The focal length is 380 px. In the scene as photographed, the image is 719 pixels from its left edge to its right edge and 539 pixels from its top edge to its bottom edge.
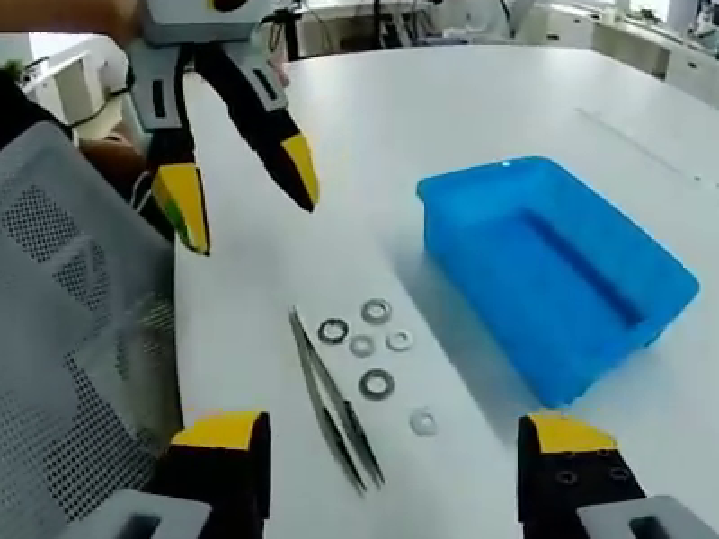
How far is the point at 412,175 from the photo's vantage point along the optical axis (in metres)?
0.354

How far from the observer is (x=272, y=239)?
0.968 ft

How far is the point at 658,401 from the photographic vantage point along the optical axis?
16.6 cm

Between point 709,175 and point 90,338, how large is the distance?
0.706 meters

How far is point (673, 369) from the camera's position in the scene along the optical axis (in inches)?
7.03

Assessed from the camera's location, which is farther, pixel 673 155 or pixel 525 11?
pixel 525 11

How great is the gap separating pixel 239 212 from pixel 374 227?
12.3cm

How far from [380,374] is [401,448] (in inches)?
1.75

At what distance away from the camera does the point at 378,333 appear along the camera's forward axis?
0.226 meters

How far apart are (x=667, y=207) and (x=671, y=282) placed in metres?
0.192

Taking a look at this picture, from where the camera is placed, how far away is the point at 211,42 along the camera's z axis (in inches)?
7.55

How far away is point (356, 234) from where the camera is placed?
11.60 inches

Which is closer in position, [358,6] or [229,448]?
[229,448]

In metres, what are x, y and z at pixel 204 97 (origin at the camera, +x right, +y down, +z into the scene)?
(-0.290, -0.305, 0.601)

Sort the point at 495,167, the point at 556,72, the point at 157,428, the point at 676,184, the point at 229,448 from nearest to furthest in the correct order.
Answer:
the point at 229,448, the point at 157,428, the point at 495,167, the point at 676,184, the point at 556,72

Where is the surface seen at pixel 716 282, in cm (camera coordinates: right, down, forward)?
(30.7, 1.8, 22.1)

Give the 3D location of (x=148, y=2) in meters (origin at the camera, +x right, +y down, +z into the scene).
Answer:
(-0.121, -0.141, 0.146)

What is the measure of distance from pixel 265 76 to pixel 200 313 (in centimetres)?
16.4

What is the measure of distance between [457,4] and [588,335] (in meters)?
2.434

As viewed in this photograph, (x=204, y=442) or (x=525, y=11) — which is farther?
(x=525, y=11)

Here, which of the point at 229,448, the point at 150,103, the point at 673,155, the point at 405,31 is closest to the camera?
the point at 229,448

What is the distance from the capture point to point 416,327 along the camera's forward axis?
0.745 ft

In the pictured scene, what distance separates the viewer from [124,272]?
26.0 centimetres
